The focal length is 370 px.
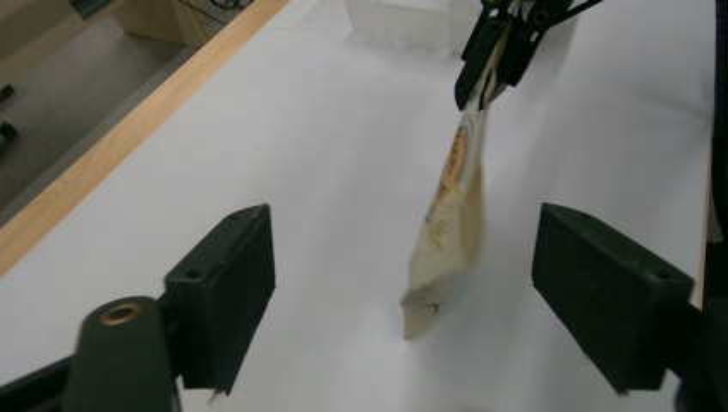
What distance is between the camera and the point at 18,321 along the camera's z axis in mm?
298

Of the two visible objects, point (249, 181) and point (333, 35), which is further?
point (333, 35)

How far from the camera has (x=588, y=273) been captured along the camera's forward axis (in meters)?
0.080

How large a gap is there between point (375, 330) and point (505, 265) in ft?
0.340

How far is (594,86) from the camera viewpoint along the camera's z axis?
0.349m

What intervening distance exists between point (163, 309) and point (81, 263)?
33.3 centimetres

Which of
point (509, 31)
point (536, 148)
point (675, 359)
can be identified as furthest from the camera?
point (536, 148)

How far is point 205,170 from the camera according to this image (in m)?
0.362

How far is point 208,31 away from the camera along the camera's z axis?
1.589 metres

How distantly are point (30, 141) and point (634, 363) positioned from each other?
1939mm

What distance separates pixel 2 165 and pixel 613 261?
191.9 cm

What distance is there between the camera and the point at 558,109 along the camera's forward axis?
0.340 m

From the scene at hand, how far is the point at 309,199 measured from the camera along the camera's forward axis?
1.062ft

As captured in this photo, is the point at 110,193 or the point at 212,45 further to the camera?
the point at 212,45

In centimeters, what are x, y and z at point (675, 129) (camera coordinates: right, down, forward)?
(26.1, -6.4, 31.0)

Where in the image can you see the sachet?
(455, 198)

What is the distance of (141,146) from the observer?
0.394 metres

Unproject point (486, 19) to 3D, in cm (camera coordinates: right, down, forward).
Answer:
(5.2, -7.9, 15.7)
